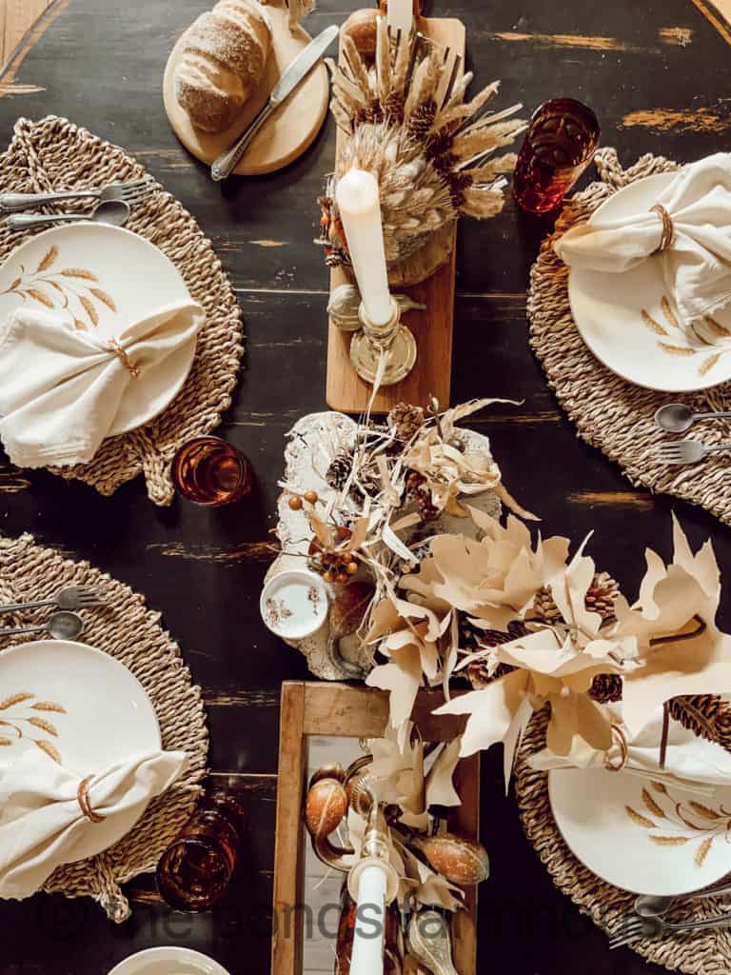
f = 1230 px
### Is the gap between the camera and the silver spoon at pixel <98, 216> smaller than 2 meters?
yes

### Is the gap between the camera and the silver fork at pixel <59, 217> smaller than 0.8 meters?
no

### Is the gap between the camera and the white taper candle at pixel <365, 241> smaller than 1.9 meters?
yes

